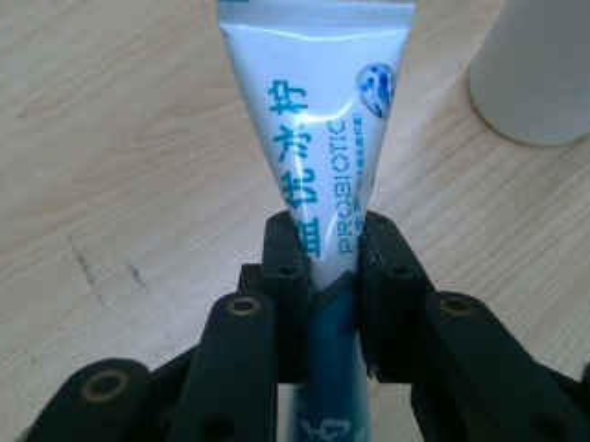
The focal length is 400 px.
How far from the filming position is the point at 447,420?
6.5 centimetres

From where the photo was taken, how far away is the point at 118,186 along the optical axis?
0.212 metres

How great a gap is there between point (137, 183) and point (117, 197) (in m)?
0.013

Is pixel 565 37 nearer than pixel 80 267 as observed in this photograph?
Yes

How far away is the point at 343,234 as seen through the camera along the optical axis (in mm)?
89

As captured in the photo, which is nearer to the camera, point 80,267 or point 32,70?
point 80,267

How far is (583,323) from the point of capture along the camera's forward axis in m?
0.188

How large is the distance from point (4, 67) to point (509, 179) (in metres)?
0.293

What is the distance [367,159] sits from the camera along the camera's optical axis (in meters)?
0.085

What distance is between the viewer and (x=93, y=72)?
0.755ft

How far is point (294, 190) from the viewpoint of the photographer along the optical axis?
0.281 feet

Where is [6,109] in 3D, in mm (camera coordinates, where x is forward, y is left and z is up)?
(226, 167, 65)

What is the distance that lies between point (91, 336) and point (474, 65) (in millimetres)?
239

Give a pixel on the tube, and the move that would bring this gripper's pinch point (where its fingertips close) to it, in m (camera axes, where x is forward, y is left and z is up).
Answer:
(329, 139), offset (-0.031, 0.000, 0.024)

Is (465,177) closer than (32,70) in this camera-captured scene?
Yes

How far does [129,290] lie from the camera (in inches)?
7.80

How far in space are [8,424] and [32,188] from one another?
0.386 ft

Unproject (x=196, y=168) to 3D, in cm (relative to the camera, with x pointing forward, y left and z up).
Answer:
(21.3, 5.3, 2.8)
